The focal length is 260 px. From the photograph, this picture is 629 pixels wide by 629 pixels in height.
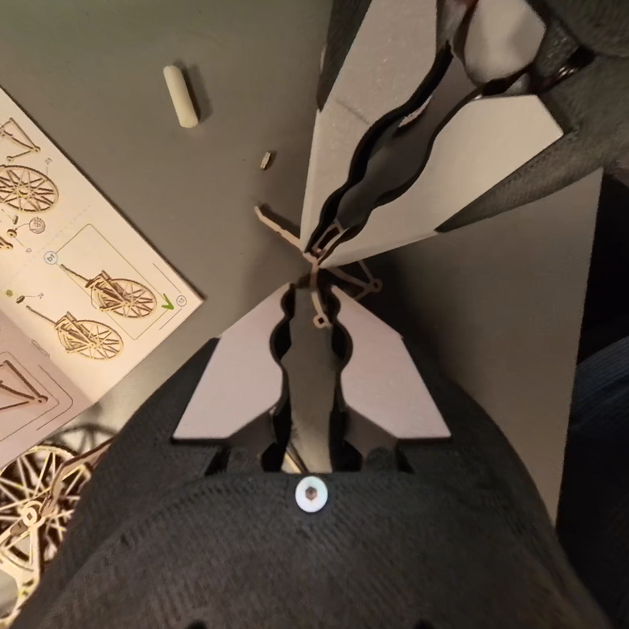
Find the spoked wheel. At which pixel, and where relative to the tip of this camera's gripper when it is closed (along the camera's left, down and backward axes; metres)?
(30, 501), offset (0.150, 0.114, 0.013)

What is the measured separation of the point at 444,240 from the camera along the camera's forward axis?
159 mm

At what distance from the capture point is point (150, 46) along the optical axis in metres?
0.148

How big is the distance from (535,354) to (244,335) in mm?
176

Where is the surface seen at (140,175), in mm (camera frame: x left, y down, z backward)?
(100, -80, -152)

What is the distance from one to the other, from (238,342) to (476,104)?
104 millimetres

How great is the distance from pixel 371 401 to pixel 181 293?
13.0 cm

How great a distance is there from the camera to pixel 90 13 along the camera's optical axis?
14.7 cm

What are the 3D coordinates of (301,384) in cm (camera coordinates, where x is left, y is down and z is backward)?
(0.8, 4.3, -16.0)

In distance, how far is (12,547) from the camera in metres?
0.146

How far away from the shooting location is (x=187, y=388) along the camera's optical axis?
7.6 cm

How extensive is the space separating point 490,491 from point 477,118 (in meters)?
0.099

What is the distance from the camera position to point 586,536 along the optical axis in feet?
0.630

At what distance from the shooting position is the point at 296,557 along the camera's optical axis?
0.043 m

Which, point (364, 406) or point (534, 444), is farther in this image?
point (534, 444)

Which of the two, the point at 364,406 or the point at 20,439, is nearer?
the point at 364,406

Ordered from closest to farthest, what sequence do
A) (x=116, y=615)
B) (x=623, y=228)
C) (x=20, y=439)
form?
(x=116, y=615), (x=20, y=439), (x=623, y=228)

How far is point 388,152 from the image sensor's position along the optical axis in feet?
0.510
